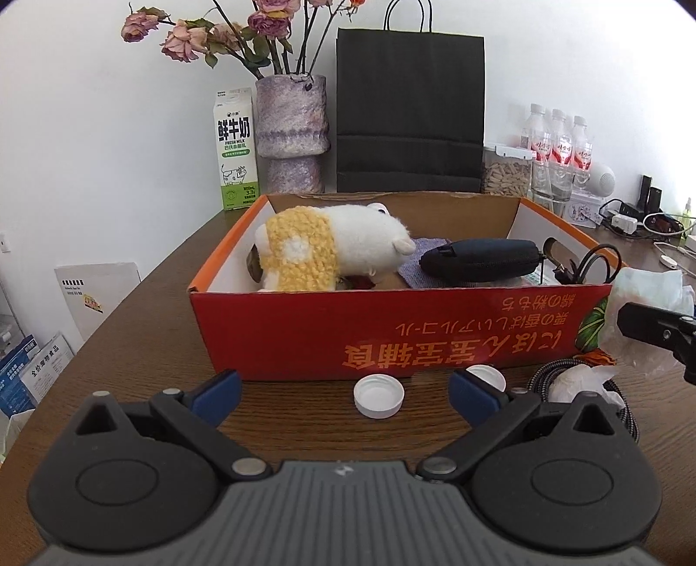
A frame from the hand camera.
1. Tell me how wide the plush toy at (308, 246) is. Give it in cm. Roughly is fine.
about 5 cm
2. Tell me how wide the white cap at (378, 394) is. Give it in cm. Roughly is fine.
about 3 cm
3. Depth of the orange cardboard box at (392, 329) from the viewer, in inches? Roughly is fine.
about 7 in
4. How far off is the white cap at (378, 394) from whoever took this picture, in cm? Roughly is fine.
about 19 cm
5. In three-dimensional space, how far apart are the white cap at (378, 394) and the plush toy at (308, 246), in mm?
about 108 mm
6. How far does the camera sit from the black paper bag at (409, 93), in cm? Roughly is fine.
about 46 cm
